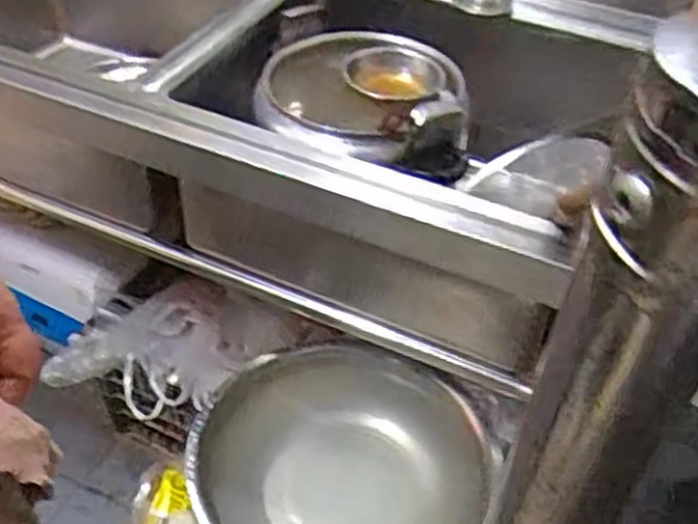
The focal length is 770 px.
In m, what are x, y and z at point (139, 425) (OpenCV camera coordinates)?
(-0.427, 0.333, 1.534)

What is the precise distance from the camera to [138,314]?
1.36 meters

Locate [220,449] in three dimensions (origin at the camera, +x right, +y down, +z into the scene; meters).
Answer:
(-0.171, 0.249, 0.998)

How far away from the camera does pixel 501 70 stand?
3.894 ft

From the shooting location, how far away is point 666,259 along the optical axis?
0.493 feet

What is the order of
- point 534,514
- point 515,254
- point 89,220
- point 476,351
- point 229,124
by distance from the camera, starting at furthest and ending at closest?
point 89,220
point 476,351
point 229,124
point 515,254
point 534,514

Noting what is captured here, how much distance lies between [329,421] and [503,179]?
494 millimetres

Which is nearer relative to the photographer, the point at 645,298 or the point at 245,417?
the point at 645,298

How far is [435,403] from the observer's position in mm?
1056

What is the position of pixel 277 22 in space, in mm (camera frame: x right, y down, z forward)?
(-104, -340, 1157)

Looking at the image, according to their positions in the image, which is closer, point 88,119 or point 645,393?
point 645,393

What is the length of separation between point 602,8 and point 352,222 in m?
0.55

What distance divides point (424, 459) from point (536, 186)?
1.601 ft

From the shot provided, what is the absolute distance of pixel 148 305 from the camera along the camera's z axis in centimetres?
137.0

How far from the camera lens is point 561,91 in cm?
116.7

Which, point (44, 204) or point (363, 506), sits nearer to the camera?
point (363, 506)

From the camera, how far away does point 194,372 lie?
49.54 inches

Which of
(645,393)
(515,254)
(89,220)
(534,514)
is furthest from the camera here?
(89,220)

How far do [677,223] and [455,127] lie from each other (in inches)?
31.77

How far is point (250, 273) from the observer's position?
3.463ft

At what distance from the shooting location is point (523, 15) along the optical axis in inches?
46.11

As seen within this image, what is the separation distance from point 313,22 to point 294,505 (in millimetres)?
663

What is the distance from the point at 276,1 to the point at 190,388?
1.991ft
